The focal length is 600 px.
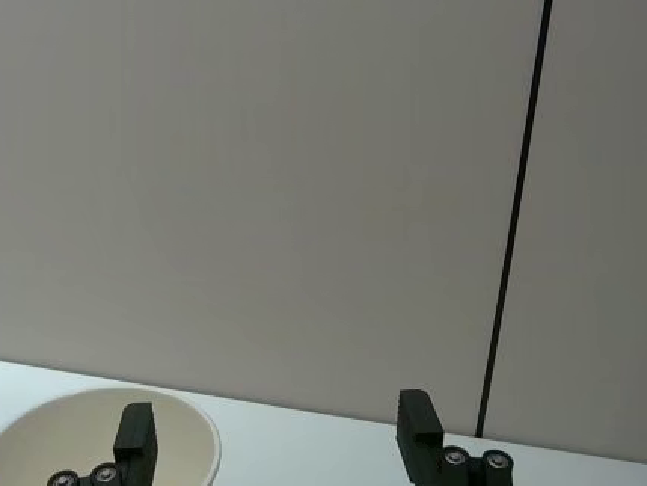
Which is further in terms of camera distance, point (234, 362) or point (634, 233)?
point (234, 362)

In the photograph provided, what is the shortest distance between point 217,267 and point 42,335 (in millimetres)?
167

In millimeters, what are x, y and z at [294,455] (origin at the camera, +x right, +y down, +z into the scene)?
(-19, 137, 384)

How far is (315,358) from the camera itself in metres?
0.42

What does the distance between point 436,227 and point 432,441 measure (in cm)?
23.4

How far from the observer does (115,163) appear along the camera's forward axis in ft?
1.29

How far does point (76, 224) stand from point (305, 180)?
6.85 inches

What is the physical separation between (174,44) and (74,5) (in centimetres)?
7.0

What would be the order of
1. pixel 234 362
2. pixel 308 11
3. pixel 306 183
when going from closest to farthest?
pixel 308 11
pixel 306 183
pixel 234 362

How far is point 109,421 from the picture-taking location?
251 mm

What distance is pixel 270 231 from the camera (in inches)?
15.47

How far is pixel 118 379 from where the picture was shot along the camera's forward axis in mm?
458

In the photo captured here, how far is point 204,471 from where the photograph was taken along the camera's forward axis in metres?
0.23

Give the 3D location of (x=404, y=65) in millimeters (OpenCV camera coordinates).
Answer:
(45, -100, 340)

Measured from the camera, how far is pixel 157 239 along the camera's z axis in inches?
16.10

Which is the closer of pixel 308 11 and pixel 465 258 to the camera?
pixel 308 11

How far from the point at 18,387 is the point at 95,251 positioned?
0.12m

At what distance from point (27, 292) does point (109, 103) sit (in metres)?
0.17

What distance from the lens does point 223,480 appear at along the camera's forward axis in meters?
0.36

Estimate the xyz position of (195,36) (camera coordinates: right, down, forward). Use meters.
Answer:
(-0.078, -0.125, 0.353)

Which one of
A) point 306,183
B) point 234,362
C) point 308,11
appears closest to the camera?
point 308,11

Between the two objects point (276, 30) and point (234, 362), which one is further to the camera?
point (234, 362)

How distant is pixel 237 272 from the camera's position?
408 mm
